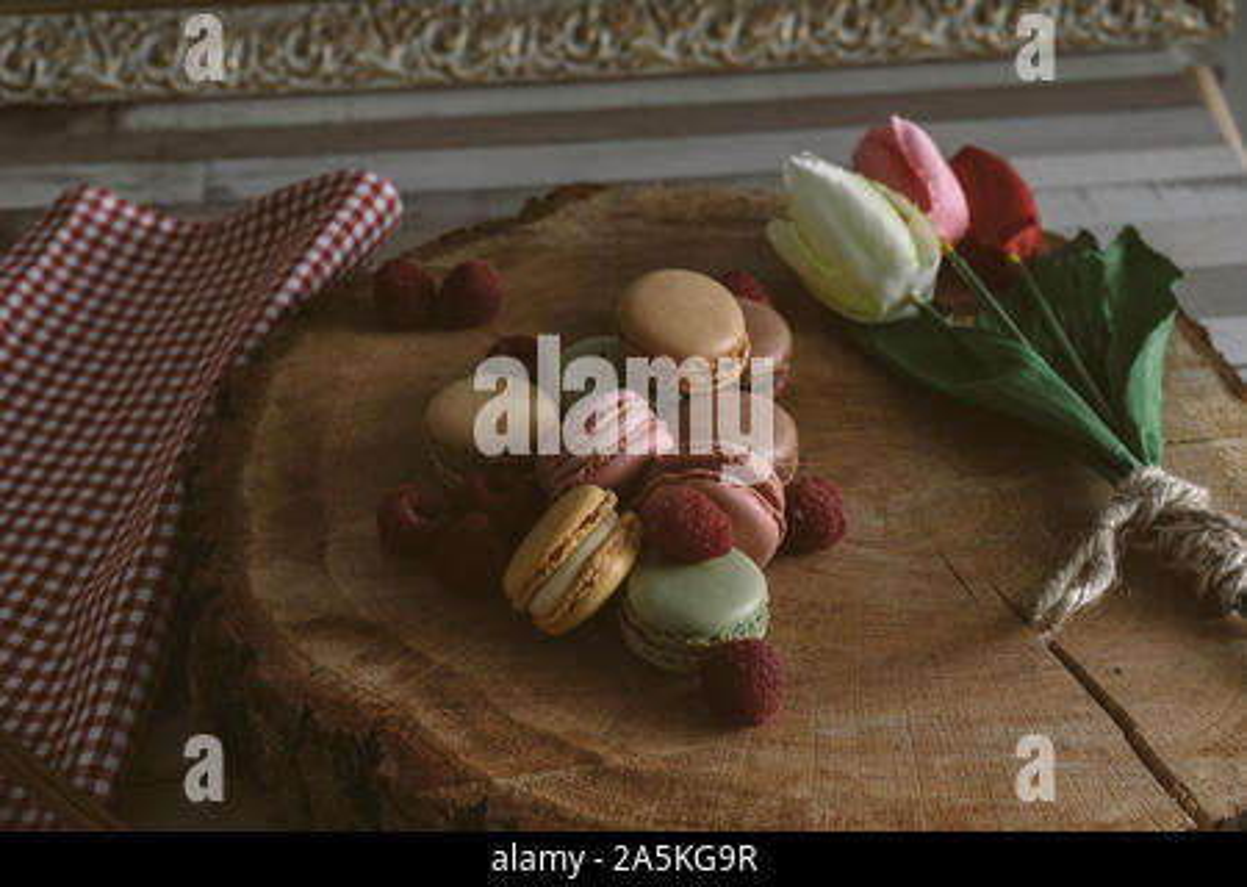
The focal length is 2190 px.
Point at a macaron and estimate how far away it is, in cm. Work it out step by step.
Position in the image: (572, 561)
Endpoints: (530, 616), (616, 497)
Span in the image = sqrt((616 - 530)^2 + (616 - 497)^2) = 147 px
True span ≈ 4.3 cm
Distance from the camera = focal length * true span / span in the image = 2190 * 4.3 / 147 = 64.1 cm
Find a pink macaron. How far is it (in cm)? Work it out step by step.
Position in the image: (727, 492)
Endpoints: (655, 461), (785, 522)
Span in the image = sqrt((785 - 655)^2 + (522 - 461)^2) = 144 px
True span ≈ 4.3 cm
Distance from the camera = focal length * true span / span in the image = 2190 * 4.3 / 144 = 65.4 cm
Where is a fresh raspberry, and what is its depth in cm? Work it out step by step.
Position in the image: (744, 680)
Endpoints: (724, 644), (763, 719)
Span in the image = sqrt((763 - 724)^2 + (719 - 644)^2) = 85 px
True span ≈ 2.4 cm
Distance from the camera = focal length * true span / span in the image = 2190 * 2.4 / 85 = 61.8 cm
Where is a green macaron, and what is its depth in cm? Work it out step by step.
Position in the image: (691, 608)
Endpoints: (622, 627), (766, 589)
Span in the image = sqrt((766 - 622)^2 + (627 - 589)^2) = 149 px
True span ≈ 4.3 cm
Distance from the camera = focal length * true span / span in the image = 2190 * 4.3 / 149 = 63.2 cm
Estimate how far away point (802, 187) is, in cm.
73.8
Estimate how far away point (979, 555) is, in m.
0.676
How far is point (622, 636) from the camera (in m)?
0.646
